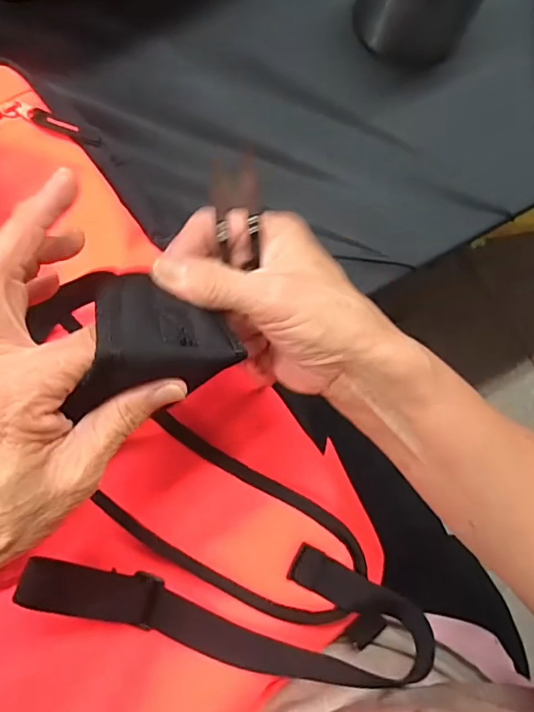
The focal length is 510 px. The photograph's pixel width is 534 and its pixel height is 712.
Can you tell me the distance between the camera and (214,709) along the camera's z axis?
0.326m

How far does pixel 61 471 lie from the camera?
0.666ft

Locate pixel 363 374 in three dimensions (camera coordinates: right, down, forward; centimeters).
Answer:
(4.7, 0.9, 25.2)

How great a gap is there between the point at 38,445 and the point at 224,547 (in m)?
0.173

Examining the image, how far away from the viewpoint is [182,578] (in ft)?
1.132

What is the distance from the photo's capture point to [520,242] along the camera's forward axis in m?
1.180

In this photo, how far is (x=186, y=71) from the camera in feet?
1.432

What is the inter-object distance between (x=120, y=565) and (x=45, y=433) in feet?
0.626

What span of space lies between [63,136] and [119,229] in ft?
0.244

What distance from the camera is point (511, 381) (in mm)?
1195

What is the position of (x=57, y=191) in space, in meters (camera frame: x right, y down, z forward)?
(-0.082, -0.064, 0.189)

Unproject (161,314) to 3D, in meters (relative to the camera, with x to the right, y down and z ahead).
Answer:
(-0.047, -0.018, 0.223)

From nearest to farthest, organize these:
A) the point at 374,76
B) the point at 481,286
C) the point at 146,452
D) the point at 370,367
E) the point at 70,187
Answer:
the point at 70,187 → the point at 370,367 → the point at 146,452 → the point at 374,76 → the point at 481,286

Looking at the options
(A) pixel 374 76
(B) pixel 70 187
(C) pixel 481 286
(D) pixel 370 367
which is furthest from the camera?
(C) pixel 481 286

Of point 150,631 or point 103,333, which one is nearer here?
point 103,333

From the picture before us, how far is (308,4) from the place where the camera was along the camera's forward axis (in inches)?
16.82

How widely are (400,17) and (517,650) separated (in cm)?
55.3

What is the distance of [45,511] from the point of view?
0.201 m

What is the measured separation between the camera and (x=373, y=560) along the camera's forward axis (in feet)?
1.278

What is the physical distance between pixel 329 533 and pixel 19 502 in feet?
0.676

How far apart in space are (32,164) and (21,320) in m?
0.171

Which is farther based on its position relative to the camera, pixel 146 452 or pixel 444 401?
pixel 146 452

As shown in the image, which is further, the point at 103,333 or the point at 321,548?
the point at 321,548
